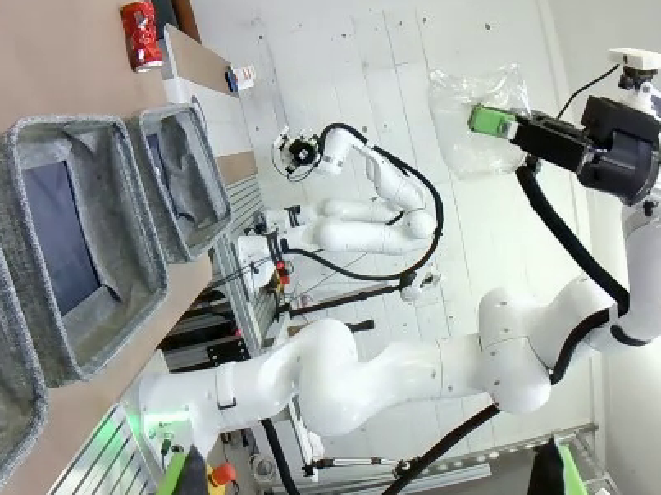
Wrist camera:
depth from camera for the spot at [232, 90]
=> roughly 2.97 metres
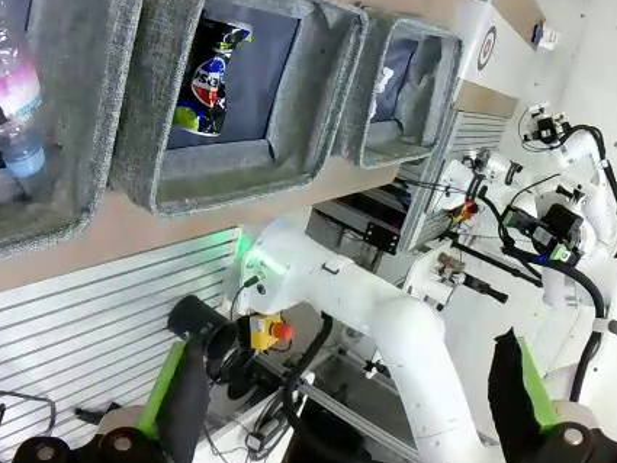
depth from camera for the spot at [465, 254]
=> roughly 2.49 metres
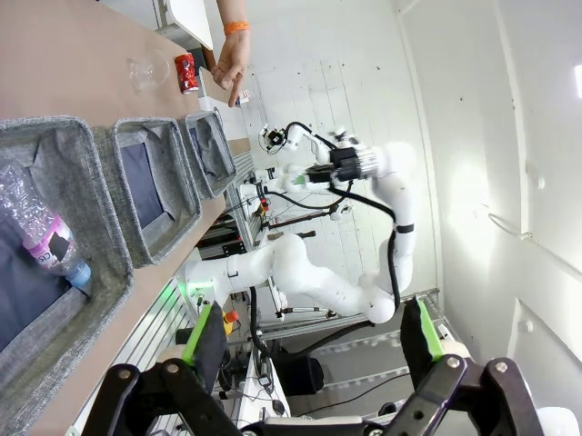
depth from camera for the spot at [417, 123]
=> roughly 3.45 metres
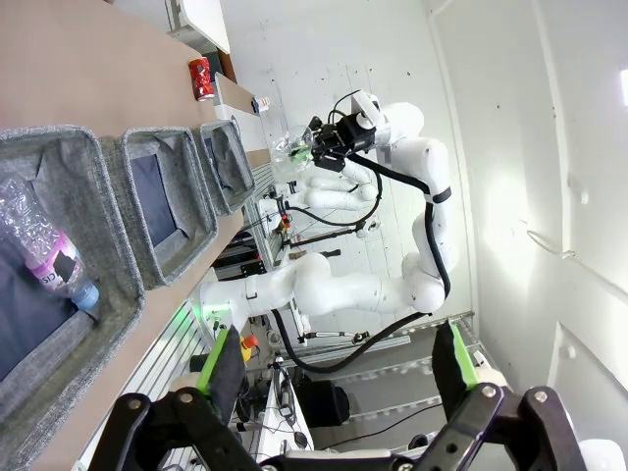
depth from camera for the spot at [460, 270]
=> roughly 3.79 metres
